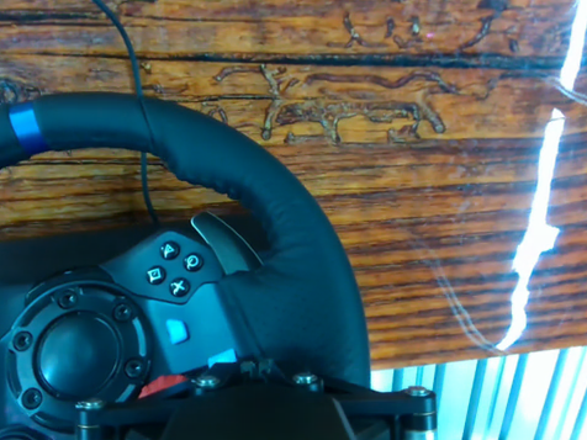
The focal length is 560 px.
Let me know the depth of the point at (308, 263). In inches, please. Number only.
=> 11
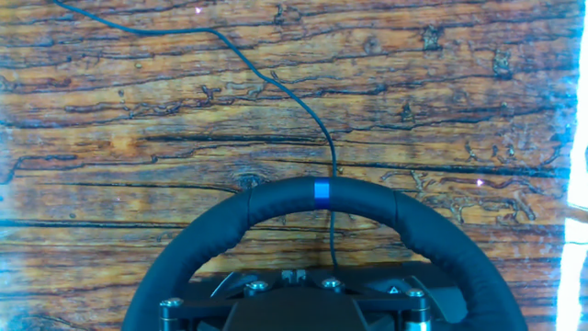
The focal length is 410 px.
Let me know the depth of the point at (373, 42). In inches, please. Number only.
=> 17
